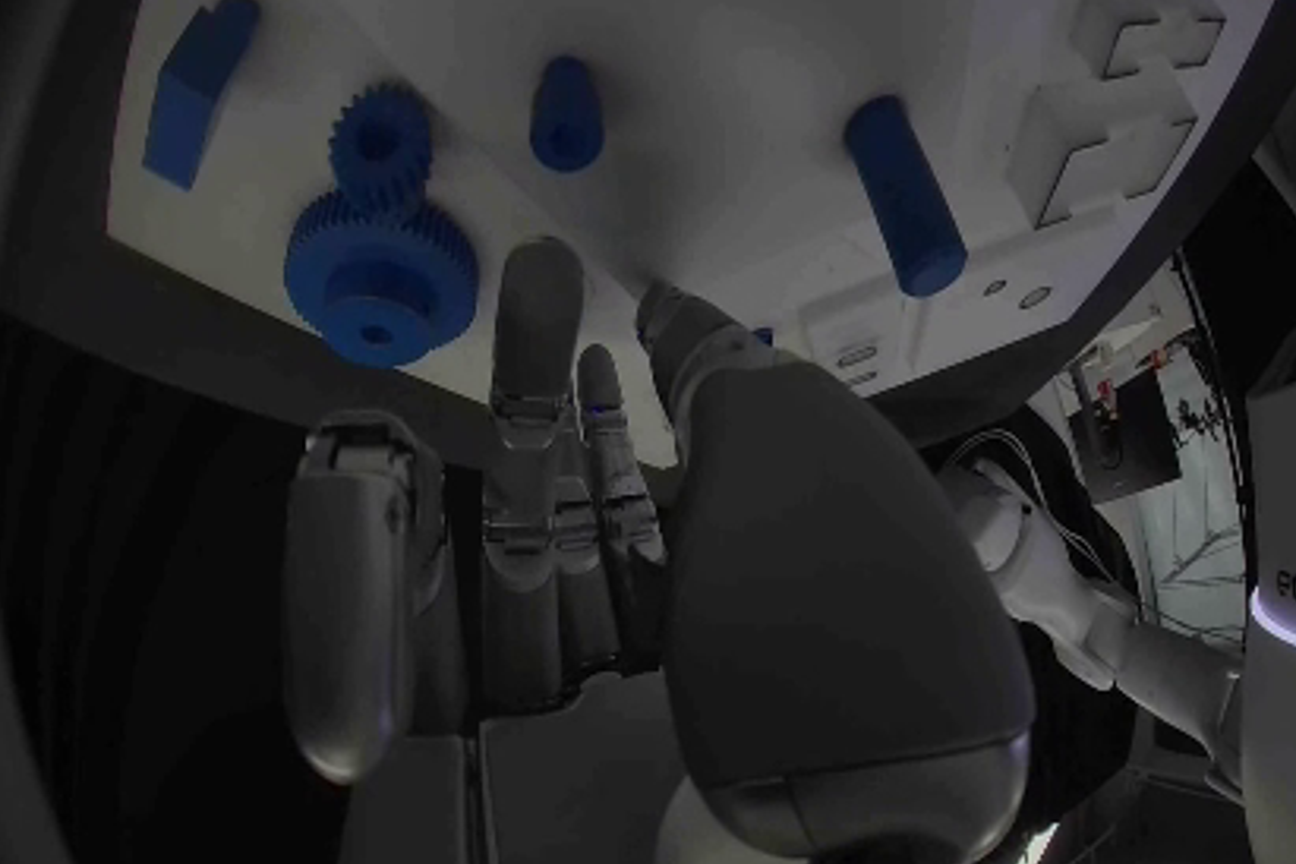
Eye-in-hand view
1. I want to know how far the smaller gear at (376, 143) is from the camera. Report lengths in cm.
7.2
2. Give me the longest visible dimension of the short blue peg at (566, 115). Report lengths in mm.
18
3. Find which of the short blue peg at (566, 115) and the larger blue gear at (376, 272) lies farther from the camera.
larger blue gear
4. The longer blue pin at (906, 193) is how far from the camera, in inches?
3.1
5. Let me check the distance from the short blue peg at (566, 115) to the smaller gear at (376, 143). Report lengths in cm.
5.3
